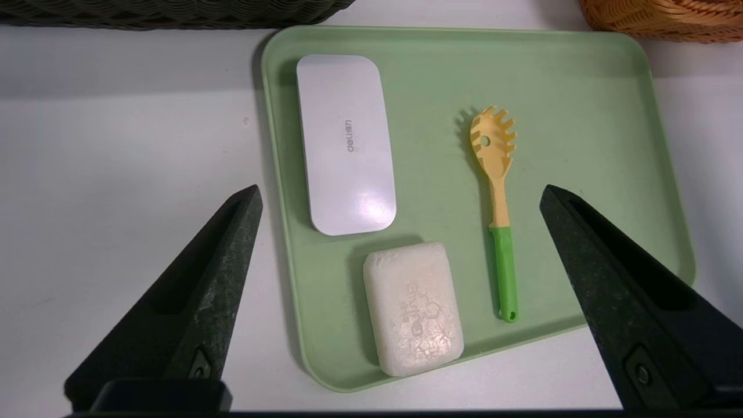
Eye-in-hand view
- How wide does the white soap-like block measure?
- 62 mm
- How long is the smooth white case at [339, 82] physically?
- 129 mm
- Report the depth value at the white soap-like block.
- 257 mm
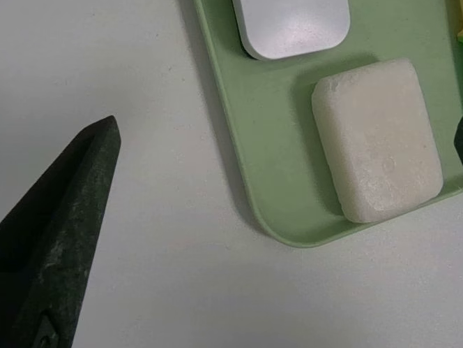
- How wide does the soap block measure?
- 63 mm
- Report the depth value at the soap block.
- 249 mm
